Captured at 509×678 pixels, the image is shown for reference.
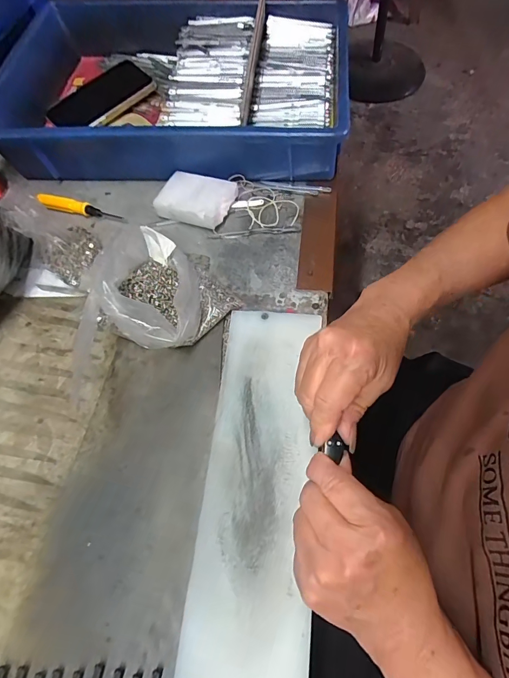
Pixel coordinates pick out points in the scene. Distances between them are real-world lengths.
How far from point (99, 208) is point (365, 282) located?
2.658 feet

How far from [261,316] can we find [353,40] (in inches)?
65.59

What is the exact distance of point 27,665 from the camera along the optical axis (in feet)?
0.963

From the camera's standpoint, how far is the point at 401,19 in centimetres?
155.2

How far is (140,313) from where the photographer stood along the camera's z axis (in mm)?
361

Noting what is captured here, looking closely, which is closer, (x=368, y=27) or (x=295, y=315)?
(x=295, y=315)

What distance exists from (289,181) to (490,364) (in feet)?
1.077

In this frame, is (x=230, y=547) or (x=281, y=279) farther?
(x=281, y=279)

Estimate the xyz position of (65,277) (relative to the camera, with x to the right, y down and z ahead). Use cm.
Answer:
(-19.3, -6.5, 43.3)

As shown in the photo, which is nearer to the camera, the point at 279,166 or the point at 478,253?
the point at 478,253

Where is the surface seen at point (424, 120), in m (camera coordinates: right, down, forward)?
(0.658, -0.828, 1.312)

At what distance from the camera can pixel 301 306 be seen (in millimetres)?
388

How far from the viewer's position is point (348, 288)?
1.101m

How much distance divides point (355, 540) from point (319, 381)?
0.301 ft

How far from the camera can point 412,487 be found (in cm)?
31.5

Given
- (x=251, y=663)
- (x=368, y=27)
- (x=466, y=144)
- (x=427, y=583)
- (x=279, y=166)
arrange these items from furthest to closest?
(x=368, y=27), (x=466, y=144), (x=279, y=166), (x=251, y=663), (x=427, y=583)

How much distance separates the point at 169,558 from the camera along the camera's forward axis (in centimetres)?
30.5

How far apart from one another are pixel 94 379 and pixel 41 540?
13.9 centimetres

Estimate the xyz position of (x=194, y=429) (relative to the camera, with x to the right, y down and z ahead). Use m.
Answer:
(-0.048, 0.083, 0.348)

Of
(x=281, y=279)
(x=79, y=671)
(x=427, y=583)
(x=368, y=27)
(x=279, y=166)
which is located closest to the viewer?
(x=427, y=583)

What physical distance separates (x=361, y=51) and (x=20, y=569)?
185.1cm

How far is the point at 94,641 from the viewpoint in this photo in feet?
0.960

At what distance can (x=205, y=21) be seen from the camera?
20.62 inches
